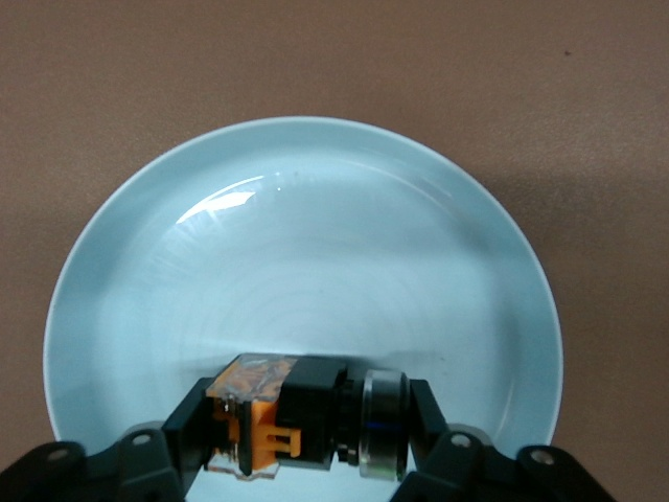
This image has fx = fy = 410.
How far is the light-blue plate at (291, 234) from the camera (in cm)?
14.1
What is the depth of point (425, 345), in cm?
15.8
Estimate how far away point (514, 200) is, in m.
0.158
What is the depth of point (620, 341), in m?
0.166
